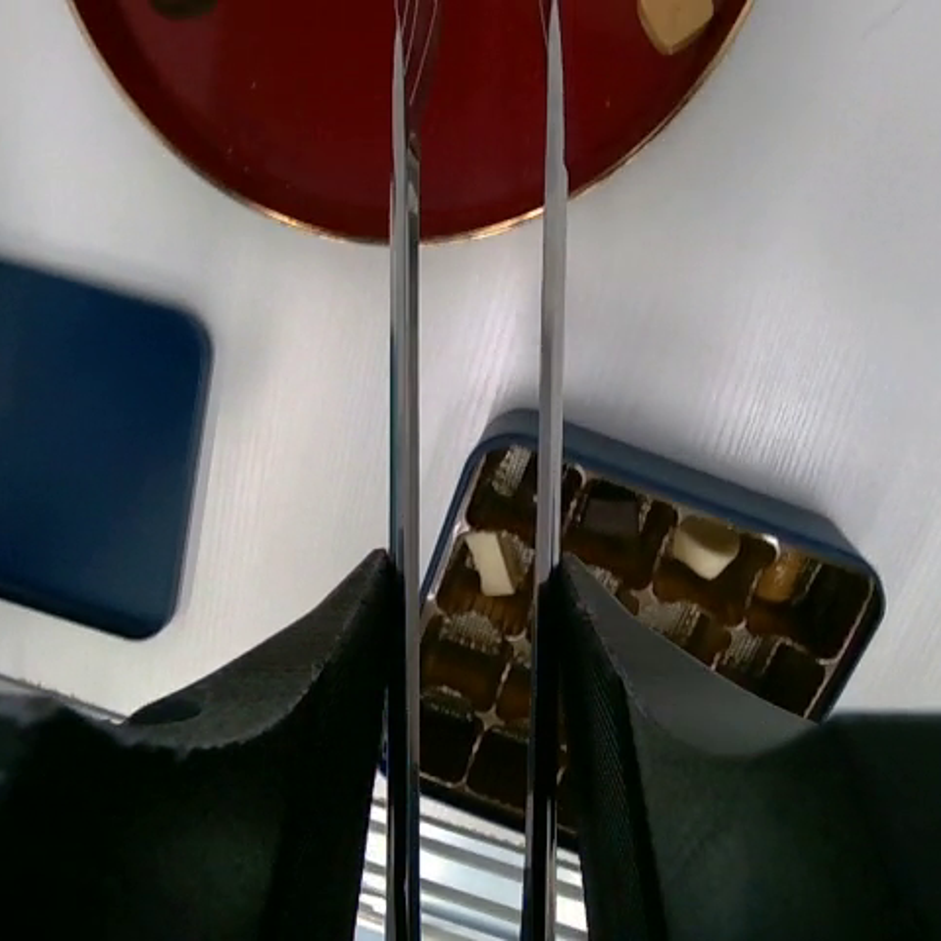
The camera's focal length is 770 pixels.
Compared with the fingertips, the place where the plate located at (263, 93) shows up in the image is higher.
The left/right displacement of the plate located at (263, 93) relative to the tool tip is 9.7cm left.
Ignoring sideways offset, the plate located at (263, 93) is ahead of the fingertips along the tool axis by 26.2cm.
